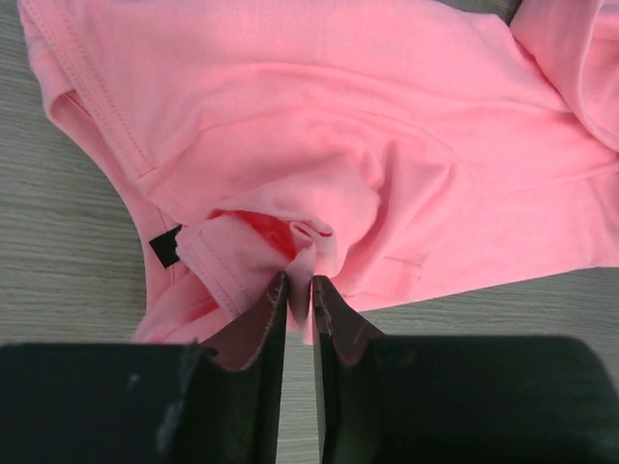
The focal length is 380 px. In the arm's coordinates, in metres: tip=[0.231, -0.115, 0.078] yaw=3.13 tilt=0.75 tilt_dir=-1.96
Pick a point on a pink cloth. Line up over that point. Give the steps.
Pink cloth: pixel (409, 150)
Where the gripper would land: (291, 270)
Offset right in the picture ≈ 0.079 m
Offset up in the picture ≈ 0.052 m
Picture right, in the arm's axes = (cos(yaw), sin(yaw)) = (cos(3.13), sin(3.13)) = (-1.000, 0.012)
Picture up, in the arm's axes = (-sin(yaw), cos(yaw)) = (-0.012, -1.000)
Move = offset right × picture right + offset up × picture up = 0.079 × (-1.000, 0.012) + 0.052 × (-0.012, -1.000) = (-0.080, -0.051) m
Goal = tip + move = (0.231, -0.115) + (-0.080, -0.051) = (0.151, -0.166) m
Distance to move = √((-0.080)² + (-0.051)²) = 0.095 m
Lined up before the move (within 0.02 m)? 0.095 ≥ 0.02, so no
